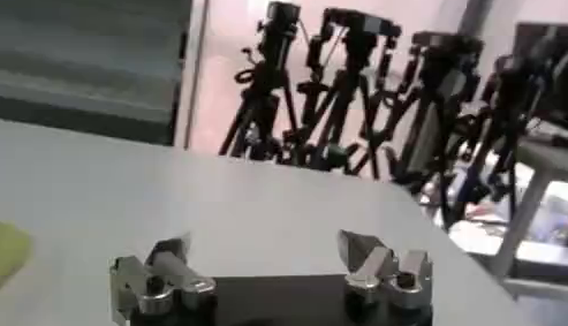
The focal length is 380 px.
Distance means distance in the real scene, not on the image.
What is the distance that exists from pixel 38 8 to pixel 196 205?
118.6 cm

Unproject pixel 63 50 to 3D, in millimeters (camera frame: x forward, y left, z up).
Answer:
(1242, 748, 383)

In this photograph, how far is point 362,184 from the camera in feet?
1.863

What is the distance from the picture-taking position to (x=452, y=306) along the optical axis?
0.339m

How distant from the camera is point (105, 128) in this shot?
1.323 m

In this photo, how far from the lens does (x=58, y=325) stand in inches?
9.31

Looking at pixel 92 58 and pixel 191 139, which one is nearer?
pixel 92 58

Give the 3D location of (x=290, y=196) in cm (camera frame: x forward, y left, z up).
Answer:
(48.6, -0.8, -4.2)

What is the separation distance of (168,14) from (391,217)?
1081 millimetres

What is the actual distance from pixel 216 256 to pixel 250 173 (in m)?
0.205

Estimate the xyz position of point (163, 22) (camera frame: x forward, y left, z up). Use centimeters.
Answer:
(125.4, 40.7, 47.1)

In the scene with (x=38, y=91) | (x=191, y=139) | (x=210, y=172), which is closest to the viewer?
(x=210, y=172)

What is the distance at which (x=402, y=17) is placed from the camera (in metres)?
1.602

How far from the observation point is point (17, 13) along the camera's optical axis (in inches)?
46.73

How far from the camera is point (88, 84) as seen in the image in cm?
105.6

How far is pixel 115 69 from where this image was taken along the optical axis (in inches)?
50.20

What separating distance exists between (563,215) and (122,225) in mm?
2405

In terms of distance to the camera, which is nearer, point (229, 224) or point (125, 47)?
point (229, 224)

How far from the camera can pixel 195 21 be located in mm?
1262

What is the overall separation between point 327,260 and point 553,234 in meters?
2.233

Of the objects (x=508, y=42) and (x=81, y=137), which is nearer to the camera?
(x=81, y=137)

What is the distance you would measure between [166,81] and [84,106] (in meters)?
0.338

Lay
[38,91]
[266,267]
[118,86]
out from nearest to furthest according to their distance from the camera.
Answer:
[266,267] → [38,91] → [118,86]
